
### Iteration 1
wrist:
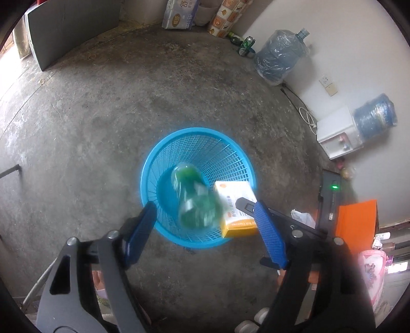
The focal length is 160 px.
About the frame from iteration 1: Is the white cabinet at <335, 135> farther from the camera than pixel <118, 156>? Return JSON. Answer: {"answer": true}

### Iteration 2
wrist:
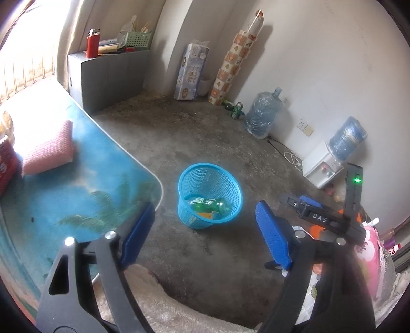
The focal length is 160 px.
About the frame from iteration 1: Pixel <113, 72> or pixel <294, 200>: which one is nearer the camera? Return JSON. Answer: {"answer": "pixel <113, 72>"}
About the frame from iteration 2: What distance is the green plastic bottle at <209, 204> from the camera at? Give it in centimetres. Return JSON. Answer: {"answer_cm": 60.7}
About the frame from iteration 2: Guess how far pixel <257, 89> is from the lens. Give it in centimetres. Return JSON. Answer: {"answer_cm": 137.5}
